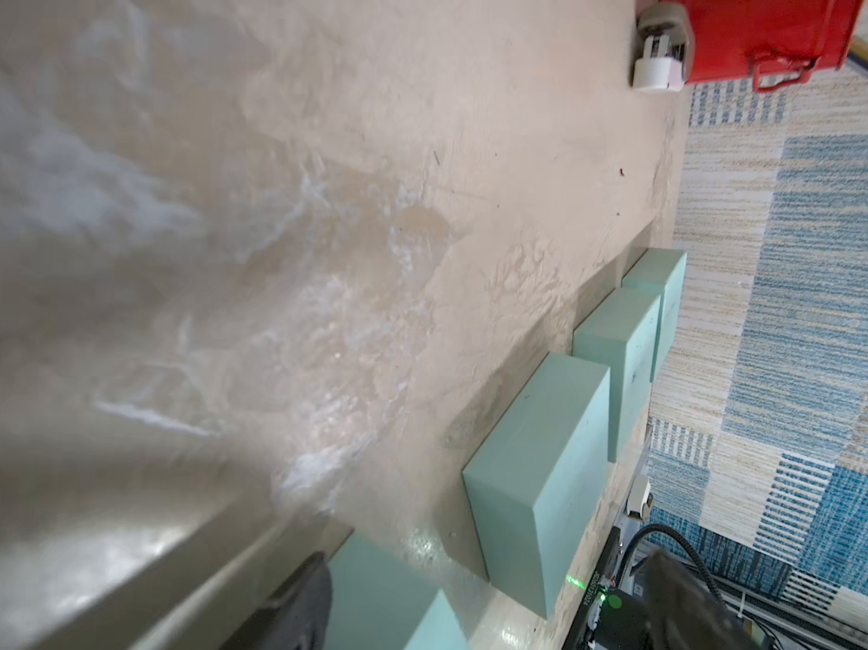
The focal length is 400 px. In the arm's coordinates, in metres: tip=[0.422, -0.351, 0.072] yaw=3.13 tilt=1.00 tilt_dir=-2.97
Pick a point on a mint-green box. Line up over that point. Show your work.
Mint-green box: at (535, 476)
Going straight down, the gripper lands at: (358, 491)
Gap right in the picture ≈ 0.065 m
Gap up in the picture ≈ -0.024 m (as if seen from straight overhead; perspective puts the point's pixel above the landing spot)
Picture right, in the arm's axes = (cos(yaw), sin(yaw)) = (cos(3.13), sin(3.13)) = (-1.000, 0.012)
Picture up, in the arm's axes = (-sin(yaw), cos(yaw)) = (-0.012, -1.000)
Move = gap right · picture right + gap up · picture up = 0.065 · (-1.000, 0.012) + (-0.024) · (-0.012, -1.000) = (-0.065, 0.025) m
New position = tip + move = (0.422, -0.351) + (-0.065, 0.025) = (0.357, -0.326) m
Length of the move = √((-0.065)² + 0.025²) = 0.070 m
Lined up before moving (within 0.02 m)? 0.070 ≥ 0.02, so no
